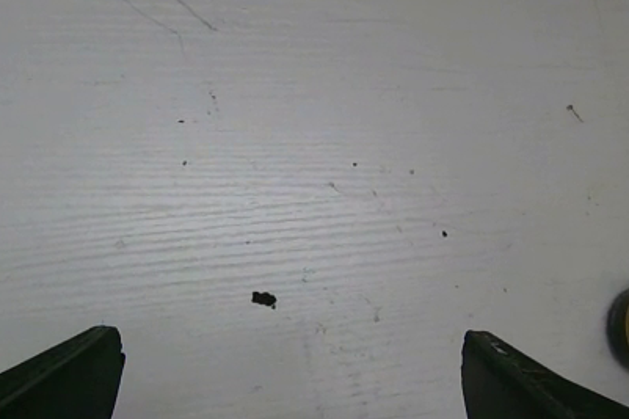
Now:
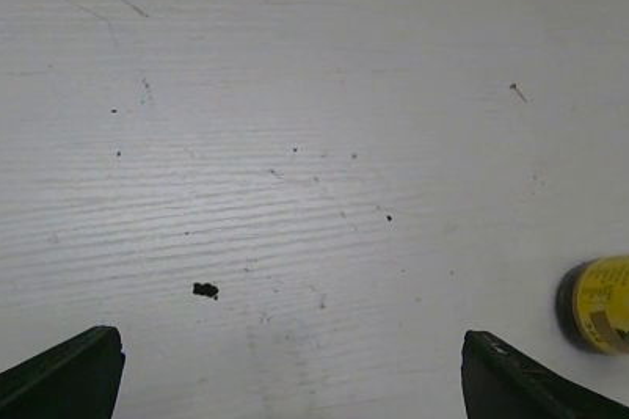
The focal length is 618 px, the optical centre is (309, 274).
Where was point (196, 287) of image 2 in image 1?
[255, 296]
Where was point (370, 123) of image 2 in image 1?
[429, 139]
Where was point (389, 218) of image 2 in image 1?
[445, 234]
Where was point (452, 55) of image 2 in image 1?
[510, 75]
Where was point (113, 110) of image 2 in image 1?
[180, 120]
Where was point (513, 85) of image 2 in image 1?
[570, 106]
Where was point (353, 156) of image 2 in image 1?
[411, 171]
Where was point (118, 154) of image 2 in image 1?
[184, 163]
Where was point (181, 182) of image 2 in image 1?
[243, 192]
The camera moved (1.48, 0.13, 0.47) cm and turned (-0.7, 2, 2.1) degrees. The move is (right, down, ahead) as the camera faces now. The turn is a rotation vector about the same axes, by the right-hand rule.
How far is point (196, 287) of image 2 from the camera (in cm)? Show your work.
In image 1: (255, 296)
Lens distortion: small
Corrected for the turn = (255, 296) rotated by (0.7, -2, -2.1) degrees = (234, 291)
Parallax in x = 234 - 196 = 38 px
Pixels from centre = 234 - 309 = -75 px
Depth = (focal length * move right - pixels from centre * move ahead) / parallax = (618 * 1.48 - (-75) * 0.47) / 38 = (914.64 - (-35.25)) / 38 = 949.89 / 38 = 25.0 cm
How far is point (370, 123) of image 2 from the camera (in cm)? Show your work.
In image 1: (429, 139)
Lens distortion: small
Corrected for the turn = (429, 139) rotated by (0.7, -2, -2.1) degrees = (402, 128)
Parallax in x = 402 - 370 = 32 px
Pixels from centre = 402 - 309 = 93 px
Depth = (focal length * move right - pixels from centre * move ahead) / parallax = (618 * 1.48 - 93 * 0.47) / 32 = (914.64 - 43.71) / 32 = 870.93 / 32 = 27.2 cm
